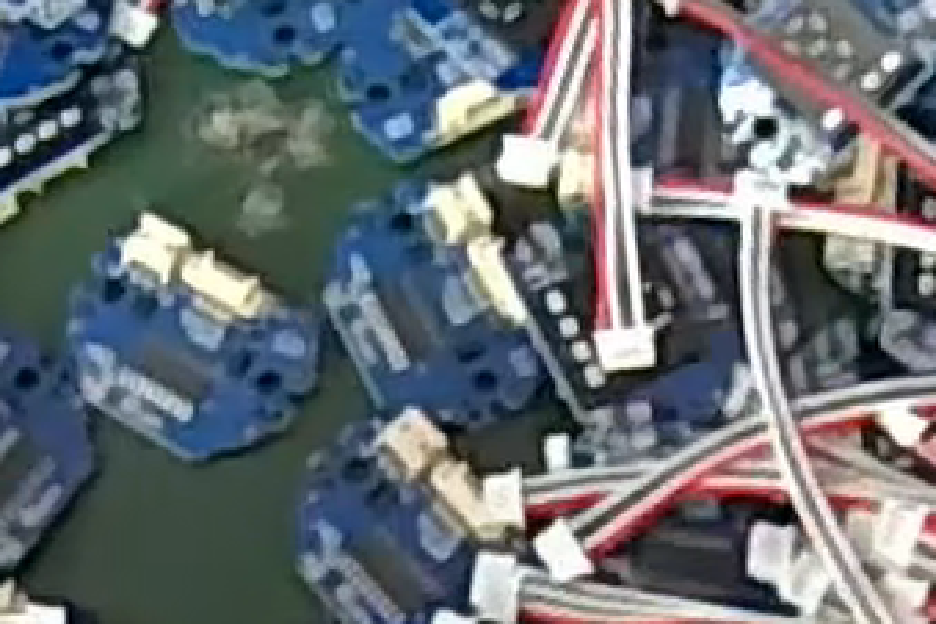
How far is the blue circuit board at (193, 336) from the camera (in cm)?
24.9
